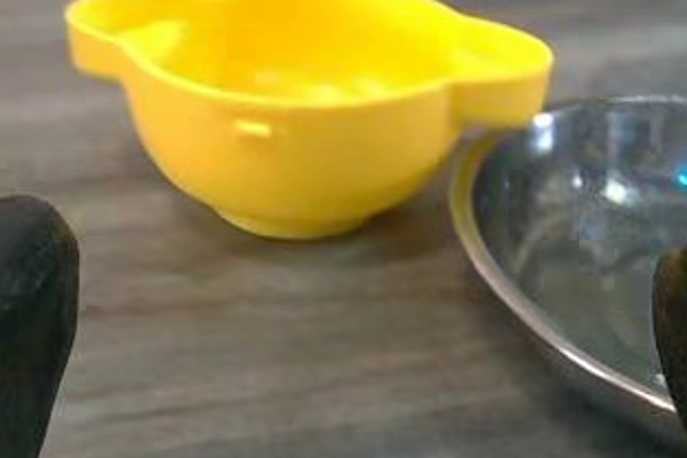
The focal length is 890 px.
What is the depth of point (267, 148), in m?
0.23
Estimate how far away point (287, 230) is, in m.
0.26
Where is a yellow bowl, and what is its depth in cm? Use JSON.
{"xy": [368, 104], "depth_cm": 22.5}
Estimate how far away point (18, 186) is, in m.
0.29
